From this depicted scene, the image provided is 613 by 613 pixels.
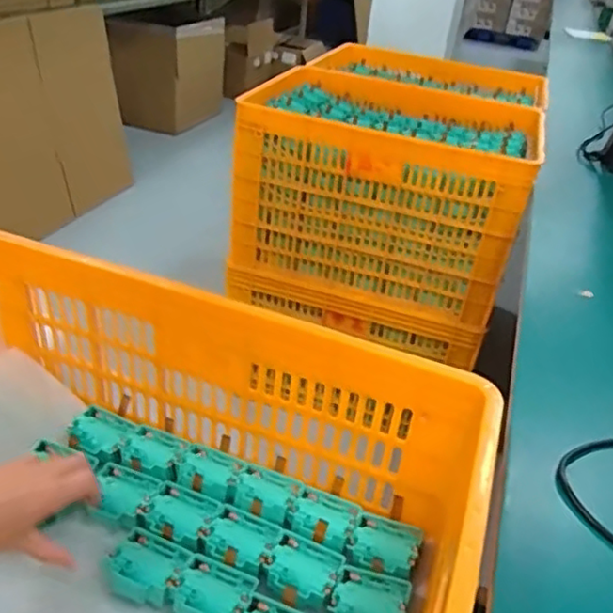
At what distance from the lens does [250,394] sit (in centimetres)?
73.4

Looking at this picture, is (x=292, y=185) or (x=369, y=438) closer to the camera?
(x=369, y=438)

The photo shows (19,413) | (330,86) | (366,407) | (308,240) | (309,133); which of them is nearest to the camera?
(366,407)

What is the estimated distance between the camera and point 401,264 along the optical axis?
1.459m

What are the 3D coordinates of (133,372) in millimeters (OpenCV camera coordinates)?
(-217, 83, 798)

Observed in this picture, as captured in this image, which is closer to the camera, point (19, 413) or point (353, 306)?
point (19, 413)

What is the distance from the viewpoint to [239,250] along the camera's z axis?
1567mm

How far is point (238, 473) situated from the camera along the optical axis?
762mm

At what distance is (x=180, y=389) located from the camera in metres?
0.772

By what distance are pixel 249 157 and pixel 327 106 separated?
1.038 feet

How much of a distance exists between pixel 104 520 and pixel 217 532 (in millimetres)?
130

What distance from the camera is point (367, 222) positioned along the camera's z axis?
56.38 inches

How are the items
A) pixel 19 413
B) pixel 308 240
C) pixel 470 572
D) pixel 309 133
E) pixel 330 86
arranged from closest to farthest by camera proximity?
1. pixel 470 572
2. pixel 19 413
3. pixel 309 133
4. pixel 308 240
5. pixel 330 86

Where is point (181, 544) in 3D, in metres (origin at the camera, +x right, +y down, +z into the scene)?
(-0.132, 0.253, 0.674)

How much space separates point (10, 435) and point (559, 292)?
1.025 meters

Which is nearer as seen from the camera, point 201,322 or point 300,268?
point 201,322

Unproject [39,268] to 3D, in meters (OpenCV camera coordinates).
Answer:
(-0.325, -0.046, 0.773)

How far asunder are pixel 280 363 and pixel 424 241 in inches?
31.27

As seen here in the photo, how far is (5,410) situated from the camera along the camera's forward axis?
2.599ft

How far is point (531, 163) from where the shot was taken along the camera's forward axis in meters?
1.252

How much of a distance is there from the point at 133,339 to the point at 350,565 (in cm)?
36.1

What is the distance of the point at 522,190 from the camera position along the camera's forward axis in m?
1.279

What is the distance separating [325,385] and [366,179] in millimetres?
775
